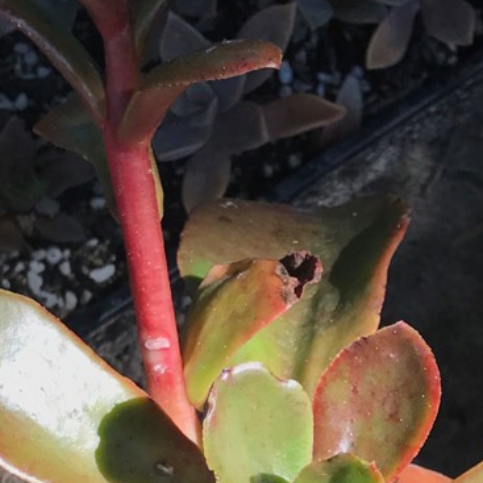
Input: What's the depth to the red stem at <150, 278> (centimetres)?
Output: 39.4 centimetres
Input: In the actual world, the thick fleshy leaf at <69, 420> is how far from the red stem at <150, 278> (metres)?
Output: 0.037 metres
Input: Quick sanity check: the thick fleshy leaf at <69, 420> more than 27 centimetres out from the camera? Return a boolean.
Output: True
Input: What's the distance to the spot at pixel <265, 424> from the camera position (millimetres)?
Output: 377 millimetres
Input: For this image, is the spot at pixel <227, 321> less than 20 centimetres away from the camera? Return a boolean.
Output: False
